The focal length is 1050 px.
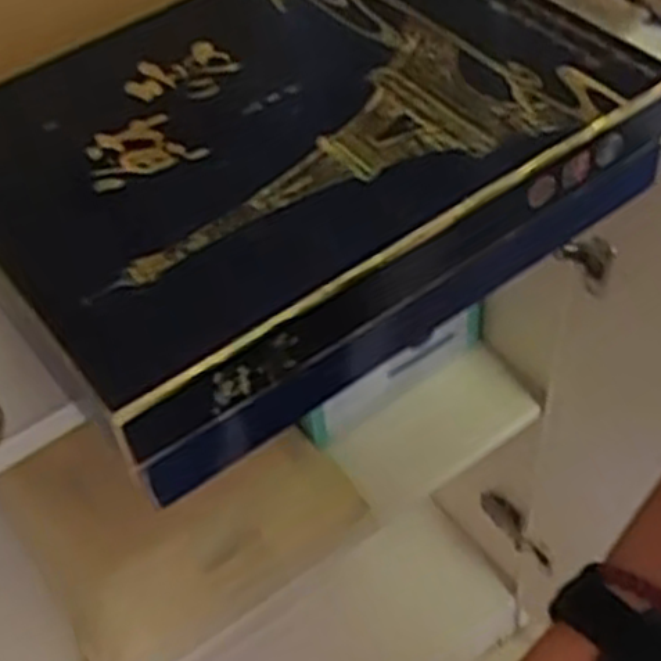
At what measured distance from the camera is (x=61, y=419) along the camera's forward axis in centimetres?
57.6

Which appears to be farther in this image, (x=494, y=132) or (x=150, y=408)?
(x=494, y=132)

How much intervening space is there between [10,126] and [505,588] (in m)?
0.963

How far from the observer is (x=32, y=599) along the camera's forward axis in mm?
833

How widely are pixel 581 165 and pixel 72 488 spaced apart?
0.478 meters

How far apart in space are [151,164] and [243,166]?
0.199 feet

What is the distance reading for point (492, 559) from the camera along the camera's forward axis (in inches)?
52.53

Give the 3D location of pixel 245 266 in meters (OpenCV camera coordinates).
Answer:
(-0.043, -0.032, 0.528)

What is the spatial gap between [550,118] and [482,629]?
3.142 ft

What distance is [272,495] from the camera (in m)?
0.917

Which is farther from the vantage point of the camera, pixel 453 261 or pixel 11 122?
pixel 11 122

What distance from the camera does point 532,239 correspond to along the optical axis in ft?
1.922

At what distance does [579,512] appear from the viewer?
3.450 ft

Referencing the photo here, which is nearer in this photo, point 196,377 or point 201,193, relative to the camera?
point 196,377

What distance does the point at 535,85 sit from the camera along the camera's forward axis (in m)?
0.585

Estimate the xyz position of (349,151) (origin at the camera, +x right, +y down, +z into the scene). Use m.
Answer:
(0.010, -0.096, 0.561)

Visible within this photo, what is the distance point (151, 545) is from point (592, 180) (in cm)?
49.2

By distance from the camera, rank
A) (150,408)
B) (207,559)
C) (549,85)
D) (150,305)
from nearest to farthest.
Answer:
(150,408) → (150,305) → (549,85) → (207,559)

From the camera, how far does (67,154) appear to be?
592mm

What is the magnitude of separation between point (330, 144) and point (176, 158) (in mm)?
85

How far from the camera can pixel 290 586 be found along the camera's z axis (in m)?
0.935

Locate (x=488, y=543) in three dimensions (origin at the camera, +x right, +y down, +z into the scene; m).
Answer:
(0.198, 0.267, 1.325)

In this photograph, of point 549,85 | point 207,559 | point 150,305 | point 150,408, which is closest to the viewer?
point 150,408
